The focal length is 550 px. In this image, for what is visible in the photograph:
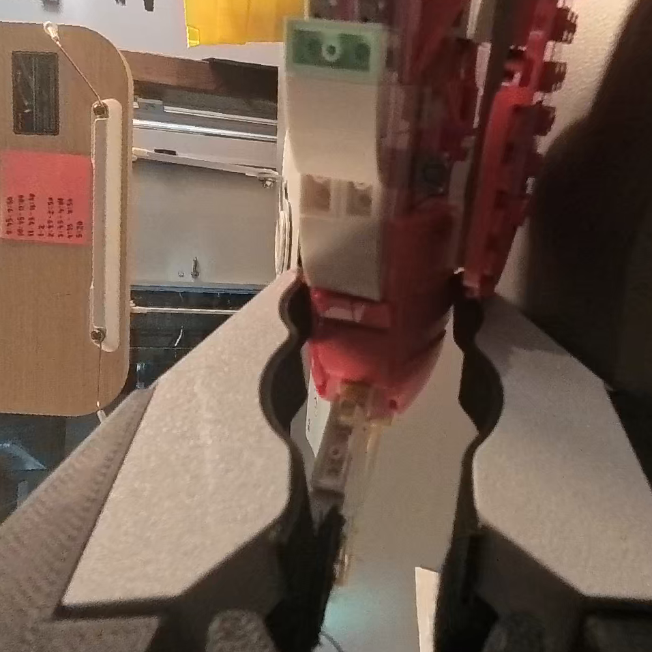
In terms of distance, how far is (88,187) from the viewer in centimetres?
51.5

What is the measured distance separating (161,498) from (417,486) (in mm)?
135

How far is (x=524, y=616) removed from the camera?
58 mm

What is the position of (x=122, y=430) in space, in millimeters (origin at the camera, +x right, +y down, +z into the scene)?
(-31, 16, 89)

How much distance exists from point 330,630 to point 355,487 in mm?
249

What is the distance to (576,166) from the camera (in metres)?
0.109

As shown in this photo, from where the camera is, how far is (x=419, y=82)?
9.4 centimetres

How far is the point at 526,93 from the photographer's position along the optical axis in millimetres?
88

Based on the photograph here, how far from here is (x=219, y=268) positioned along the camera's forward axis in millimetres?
4290

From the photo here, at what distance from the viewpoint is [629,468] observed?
75 millimetres

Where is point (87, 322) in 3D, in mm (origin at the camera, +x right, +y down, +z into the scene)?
(-208, -2, 521)

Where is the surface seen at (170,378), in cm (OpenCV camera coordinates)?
(-2.6, 0.9, 10.0)

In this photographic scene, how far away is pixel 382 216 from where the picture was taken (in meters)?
0.099

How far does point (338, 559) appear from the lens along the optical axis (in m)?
0.117
